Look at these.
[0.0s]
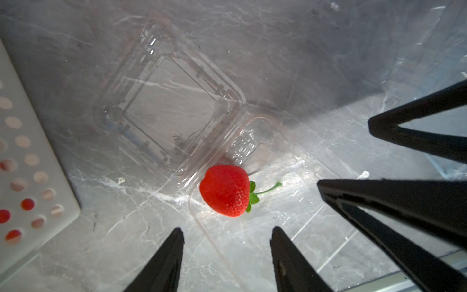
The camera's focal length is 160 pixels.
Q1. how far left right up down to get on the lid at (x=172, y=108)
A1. 5.3 centimeters left, then 4.7 centimeters up

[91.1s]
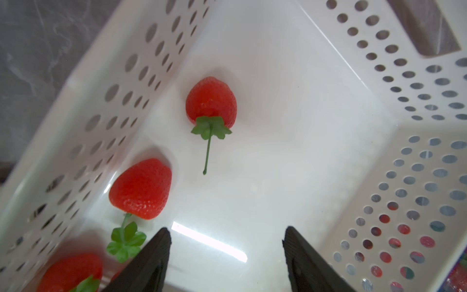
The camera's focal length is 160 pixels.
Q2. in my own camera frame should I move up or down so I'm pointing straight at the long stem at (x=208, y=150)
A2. Up

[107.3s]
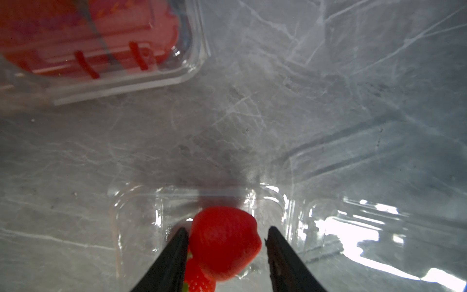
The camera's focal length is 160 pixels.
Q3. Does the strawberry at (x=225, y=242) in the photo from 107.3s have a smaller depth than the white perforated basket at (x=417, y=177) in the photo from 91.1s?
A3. Yes

